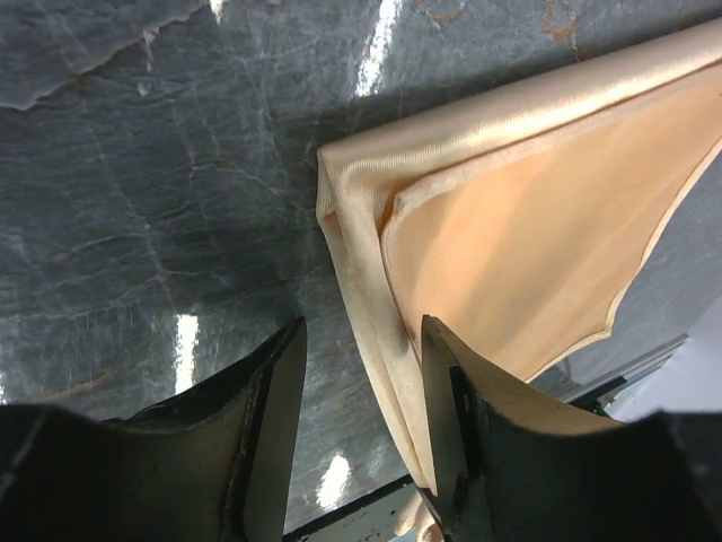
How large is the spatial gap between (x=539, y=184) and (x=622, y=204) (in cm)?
7.8

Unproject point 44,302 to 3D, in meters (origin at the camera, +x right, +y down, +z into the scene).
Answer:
(-0.073, 0.007, 0.099)

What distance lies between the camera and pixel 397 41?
106 mm

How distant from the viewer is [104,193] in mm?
91

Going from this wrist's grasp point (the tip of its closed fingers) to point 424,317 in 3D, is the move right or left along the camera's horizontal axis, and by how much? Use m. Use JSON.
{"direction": "right", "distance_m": 0.022}

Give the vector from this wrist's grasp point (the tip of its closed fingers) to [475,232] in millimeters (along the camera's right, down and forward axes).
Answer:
(42, -34, 14)

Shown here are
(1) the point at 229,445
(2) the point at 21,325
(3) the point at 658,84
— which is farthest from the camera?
(3) the point at 658,84

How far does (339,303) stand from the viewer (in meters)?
0.157

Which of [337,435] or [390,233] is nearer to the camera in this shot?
[390,233]

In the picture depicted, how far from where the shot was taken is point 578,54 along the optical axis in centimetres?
14.3

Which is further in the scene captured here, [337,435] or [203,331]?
[337,435]

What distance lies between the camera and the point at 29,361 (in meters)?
0.106

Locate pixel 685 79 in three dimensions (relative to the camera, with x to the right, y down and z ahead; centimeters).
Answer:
(11.7, -7.1, 16.0)

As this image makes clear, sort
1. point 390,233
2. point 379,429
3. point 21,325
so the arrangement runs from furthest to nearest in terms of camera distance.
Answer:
point 379,429, point 390,233, point 21,325

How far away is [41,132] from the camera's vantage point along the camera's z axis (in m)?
0.079

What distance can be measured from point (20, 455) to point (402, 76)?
0.108 m

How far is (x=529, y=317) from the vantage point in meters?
0.251

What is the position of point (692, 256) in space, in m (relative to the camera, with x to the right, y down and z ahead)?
(0.288, -0.014, 0.388)

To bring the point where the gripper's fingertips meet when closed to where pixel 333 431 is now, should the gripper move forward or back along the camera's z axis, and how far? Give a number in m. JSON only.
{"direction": "forward", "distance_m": 0.071}

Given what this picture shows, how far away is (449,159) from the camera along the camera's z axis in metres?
0.122

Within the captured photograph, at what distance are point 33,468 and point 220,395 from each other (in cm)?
5.0

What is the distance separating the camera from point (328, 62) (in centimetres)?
10.0

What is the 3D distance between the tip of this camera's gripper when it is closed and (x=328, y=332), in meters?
0.020

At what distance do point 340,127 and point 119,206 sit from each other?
5.5 centimetres

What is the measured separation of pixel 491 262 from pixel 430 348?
2.71 inches

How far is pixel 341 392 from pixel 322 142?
0.123 metres

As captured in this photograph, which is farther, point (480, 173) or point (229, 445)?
point (480, 173)
